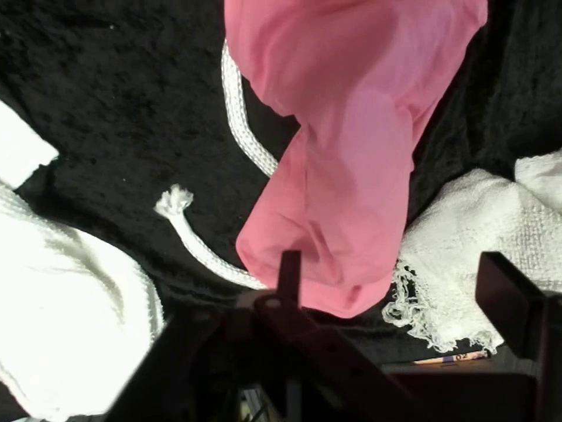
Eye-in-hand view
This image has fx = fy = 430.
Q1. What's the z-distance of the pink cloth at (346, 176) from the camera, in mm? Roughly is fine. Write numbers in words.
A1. Two hundred thirty-four millimetres

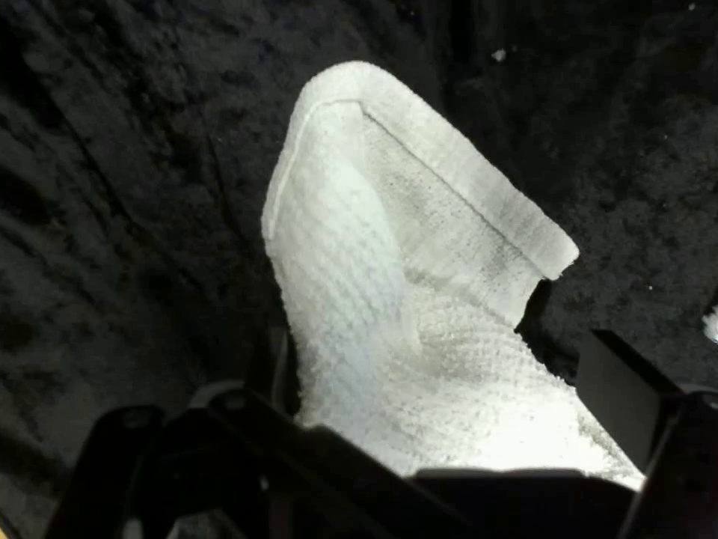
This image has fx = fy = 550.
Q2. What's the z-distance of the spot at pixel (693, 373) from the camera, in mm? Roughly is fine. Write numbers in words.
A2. Two hundred forty-six millimetres

